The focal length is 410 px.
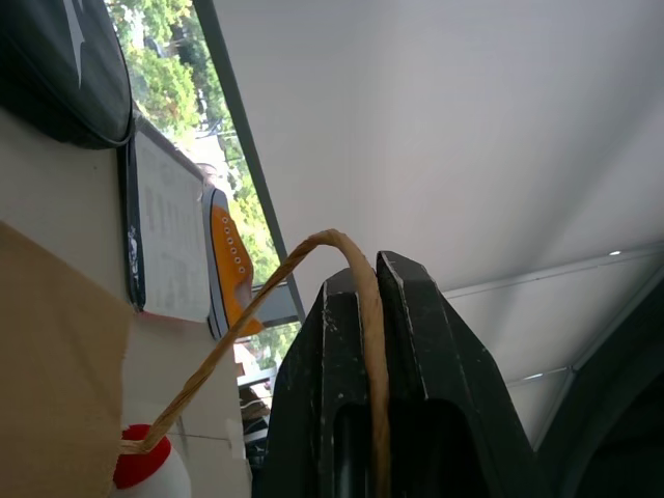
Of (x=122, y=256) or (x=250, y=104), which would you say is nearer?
(x=122, y=256)

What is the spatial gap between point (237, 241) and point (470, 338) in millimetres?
669

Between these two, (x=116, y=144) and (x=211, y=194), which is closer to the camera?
(x=116, y=144)

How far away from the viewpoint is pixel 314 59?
2.494ft

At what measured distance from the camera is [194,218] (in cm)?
56.4

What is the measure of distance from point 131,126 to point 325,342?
0.459m

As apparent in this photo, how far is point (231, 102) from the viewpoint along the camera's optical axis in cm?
80.3

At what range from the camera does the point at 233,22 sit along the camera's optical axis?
685 mm

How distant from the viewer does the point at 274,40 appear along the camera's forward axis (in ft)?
2.366

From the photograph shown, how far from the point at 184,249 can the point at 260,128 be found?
1.439 ft

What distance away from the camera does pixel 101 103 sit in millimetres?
364

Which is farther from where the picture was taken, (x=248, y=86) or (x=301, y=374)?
(x=248, y=86)

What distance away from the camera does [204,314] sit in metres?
0.531

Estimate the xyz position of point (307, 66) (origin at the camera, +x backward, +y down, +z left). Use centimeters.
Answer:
(-77.1, -34.4, 4.6)

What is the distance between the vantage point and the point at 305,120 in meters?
0.867

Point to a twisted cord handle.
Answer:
(372, 321)

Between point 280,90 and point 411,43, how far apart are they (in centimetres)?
26.4

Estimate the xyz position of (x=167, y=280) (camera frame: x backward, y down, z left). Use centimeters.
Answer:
(-45.0, 3.6, 18.2)
